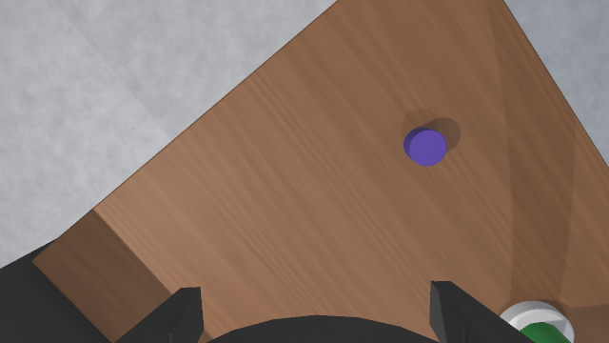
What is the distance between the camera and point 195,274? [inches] 17.9
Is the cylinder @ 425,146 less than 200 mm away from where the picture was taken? No
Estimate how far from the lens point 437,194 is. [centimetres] 41.1
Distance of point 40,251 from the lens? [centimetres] 48.4
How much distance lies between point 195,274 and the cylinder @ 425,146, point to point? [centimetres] 33.8
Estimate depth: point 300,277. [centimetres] 44.6
